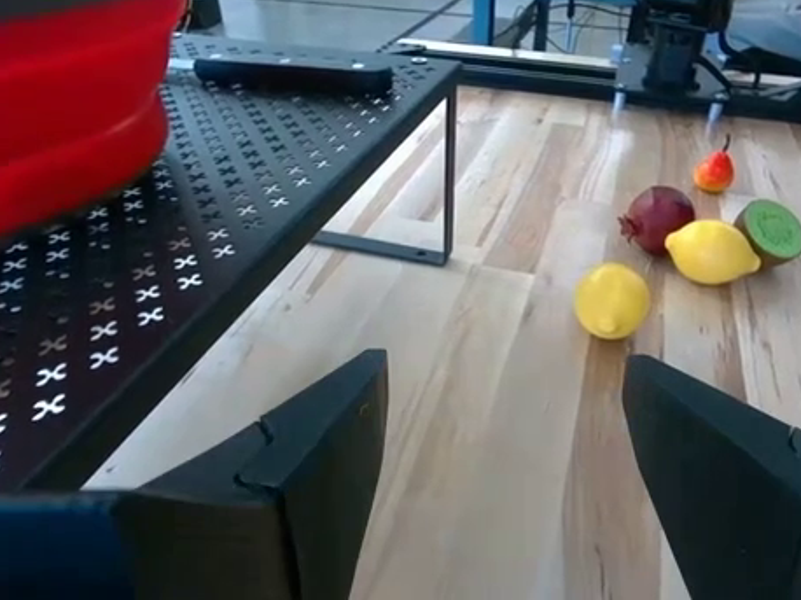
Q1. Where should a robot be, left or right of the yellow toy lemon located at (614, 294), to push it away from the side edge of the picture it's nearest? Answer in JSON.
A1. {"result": "right"}

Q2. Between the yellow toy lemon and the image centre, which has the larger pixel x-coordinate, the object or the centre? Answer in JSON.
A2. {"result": "the object"}

